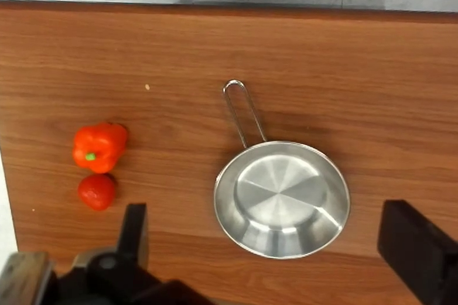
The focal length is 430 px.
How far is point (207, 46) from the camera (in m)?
0.414
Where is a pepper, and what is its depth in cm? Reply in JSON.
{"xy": [99, 148], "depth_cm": 41.4}
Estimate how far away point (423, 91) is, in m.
0.391
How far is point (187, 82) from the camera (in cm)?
43.3
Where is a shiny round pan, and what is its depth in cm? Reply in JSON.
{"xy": [281, 196], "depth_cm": 45.5}
